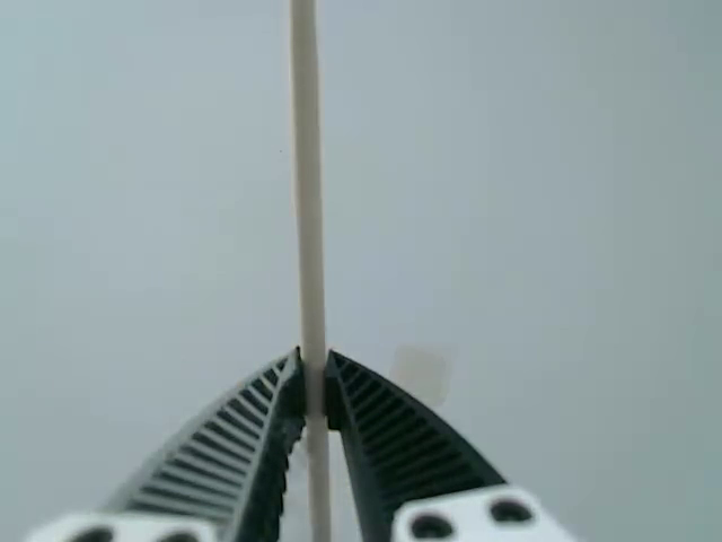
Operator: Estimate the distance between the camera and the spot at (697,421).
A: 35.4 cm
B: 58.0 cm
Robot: B
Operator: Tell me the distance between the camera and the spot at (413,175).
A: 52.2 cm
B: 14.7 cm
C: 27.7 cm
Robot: A
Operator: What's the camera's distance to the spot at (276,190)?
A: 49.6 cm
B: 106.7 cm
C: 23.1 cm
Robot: A
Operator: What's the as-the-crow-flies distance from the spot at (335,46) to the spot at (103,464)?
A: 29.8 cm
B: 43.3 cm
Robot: B
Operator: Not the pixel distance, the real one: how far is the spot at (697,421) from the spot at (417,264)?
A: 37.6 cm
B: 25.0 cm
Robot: A
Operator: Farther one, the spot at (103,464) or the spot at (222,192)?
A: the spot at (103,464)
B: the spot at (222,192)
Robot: B
